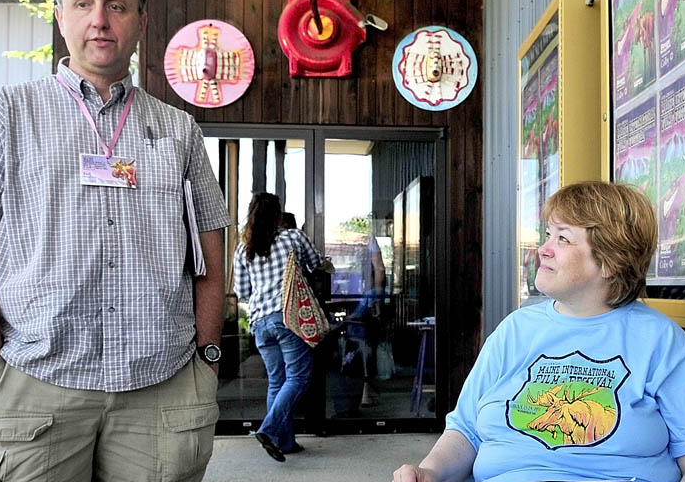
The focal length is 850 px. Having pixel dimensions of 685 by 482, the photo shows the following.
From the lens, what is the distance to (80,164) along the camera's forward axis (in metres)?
1.60

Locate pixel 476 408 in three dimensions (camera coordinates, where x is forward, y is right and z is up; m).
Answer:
(1.64, 0.26, -0.32)

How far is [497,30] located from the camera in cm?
448

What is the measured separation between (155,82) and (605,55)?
3137 millimetres

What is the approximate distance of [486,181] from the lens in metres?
4.80

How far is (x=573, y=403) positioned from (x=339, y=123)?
11.7 ft

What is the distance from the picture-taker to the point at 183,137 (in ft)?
5.81

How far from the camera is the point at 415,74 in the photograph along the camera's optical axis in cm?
489

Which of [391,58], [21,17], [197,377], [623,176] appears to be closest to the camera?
[197,377]

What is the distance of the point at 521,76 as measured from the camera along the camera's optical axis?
3306 millimetres

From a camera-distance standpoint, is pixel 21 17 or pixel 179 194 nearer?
pixel 179 194

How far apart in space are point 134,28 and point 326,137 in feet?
10.6

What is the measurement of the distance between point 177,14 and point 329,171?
125cm

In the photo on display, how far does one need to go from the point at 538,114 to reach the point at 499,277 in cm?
160

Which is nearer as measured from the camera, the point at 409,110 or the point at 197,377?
the point at 197,377

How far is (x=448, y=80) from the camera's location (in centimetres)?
489

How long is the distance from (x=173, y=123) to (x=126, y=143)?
0.14 m

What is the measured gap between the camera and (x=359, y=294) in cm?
499

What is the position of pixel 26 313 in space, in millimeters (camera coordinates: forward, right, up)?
(1552, -575, -132)

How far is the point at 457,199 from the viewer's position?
4932mm

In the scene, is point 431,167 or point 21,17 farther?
point 431,167

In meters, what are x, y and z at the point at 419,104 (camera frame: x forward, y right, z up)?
(4.89, 0.44, 0.79)

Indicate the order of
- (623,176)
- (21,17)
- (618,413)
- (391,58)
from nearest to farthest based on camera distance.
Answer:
1. (618,413)
2. (623,176)
3. (21,17)
4. (391,58)
